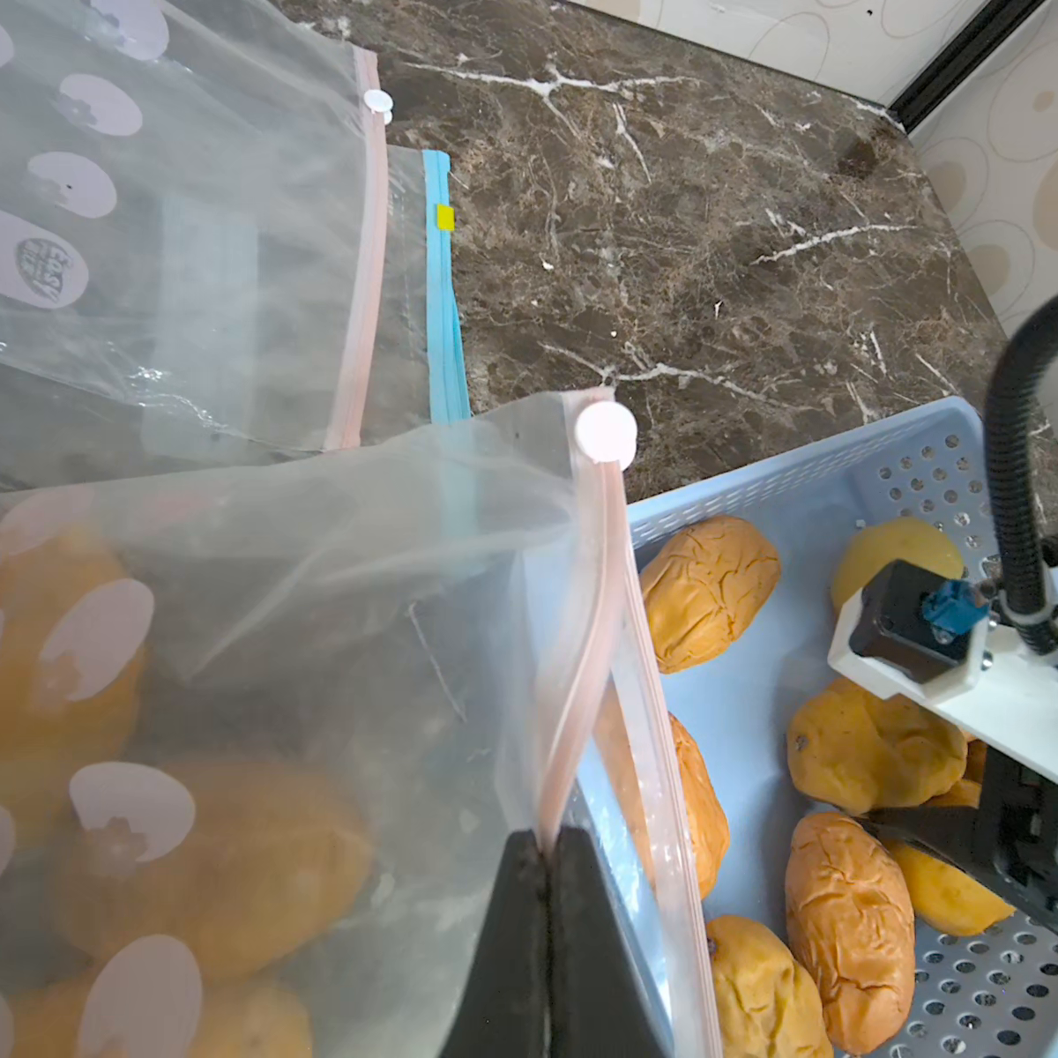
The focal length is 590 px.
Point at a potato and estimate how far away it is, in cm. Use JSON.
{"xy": [707, 582], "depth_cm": 27.5}
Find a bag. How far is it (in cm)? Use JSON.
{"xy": [72, 233], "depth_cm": 21.0}
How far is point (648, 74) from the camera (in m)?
0.489
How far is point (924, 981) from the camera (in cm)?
28.4
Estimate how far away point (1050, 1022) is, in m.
0.247
